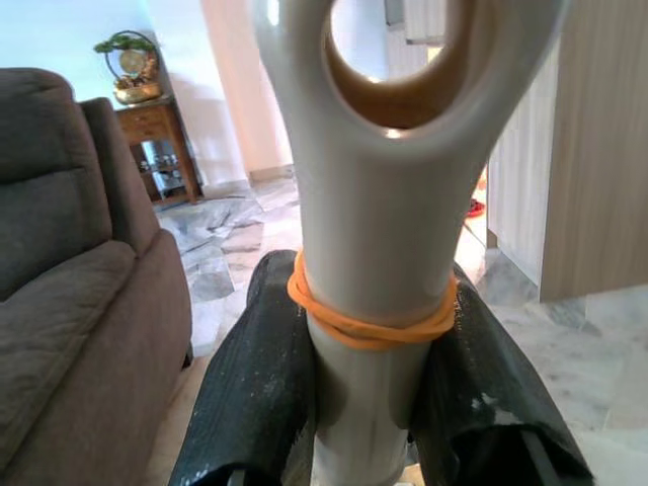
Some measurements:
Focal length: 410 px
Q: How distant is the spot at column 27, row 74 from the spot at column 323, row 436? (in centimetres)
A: Around 106.1cm
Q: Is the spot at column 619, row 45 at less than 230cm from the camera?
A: Yes
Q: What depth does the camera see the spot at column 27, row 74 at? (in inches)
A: Around 33.7in
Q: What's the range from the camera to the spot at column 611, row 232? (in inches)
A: Around 46.0in
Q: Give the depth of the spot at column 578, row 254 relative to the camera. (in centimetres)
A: Around 119.5cm
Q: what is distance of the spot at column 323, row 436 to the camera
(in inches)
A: Around 3.2in
